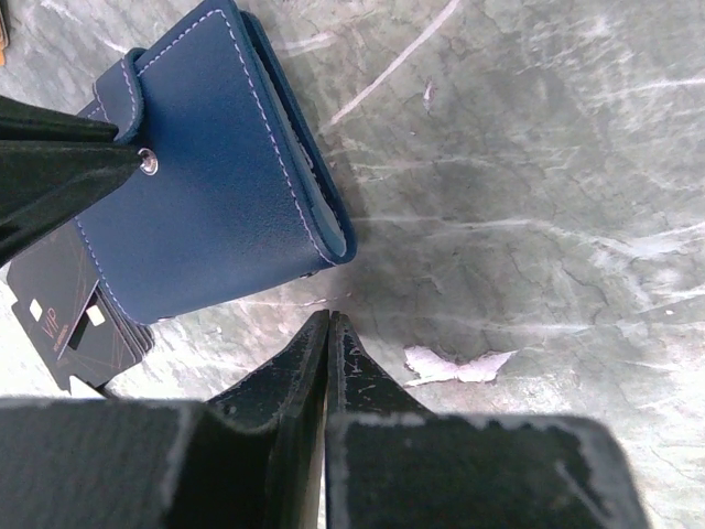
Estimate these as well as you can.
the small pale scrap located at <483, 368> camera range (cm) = 13.6
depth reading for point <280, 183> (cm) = 12.4
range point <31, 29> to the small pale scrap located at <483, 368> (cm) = 20.1
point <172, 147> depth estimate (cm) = 13.7
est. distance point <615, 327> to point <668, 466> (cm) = 4.0
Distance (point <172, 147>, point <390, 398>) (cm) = 9.9
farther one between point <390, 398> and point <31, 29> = point <31, 29>
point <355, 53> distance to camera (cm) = 12.1
